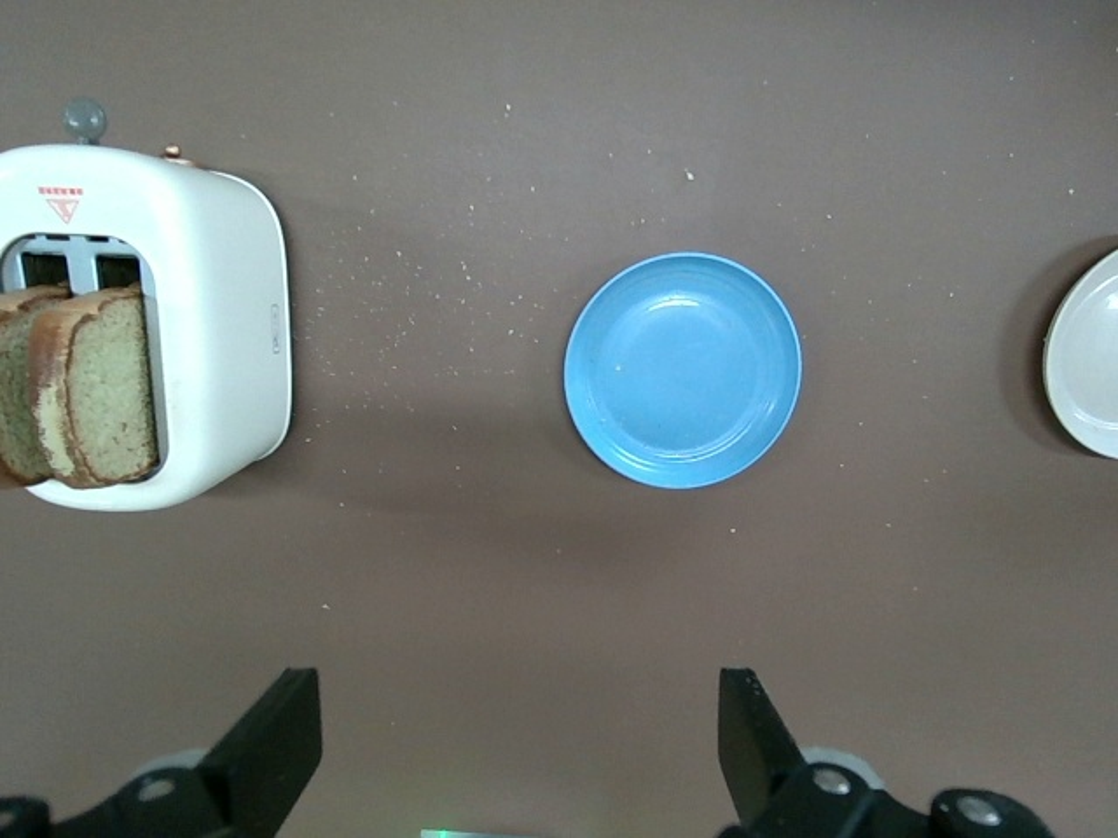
In the wrist camera image, does the blue plate @ (682, 374) need to be moved right or left to be at the white toaster @ (95, 217)?
Left
To place the blue plate @ (682, 374) at the white toaster @ (95, 217), would a person move it down or up in the picture?
Up
To place the slice @ (88, 362) at the blue plate @ (682, 374), which direction across the image would it travel, left or right?
Right
Is the blue plate @ (682, 374) too wide for the jaws at an opening of 130 mm?
Yes
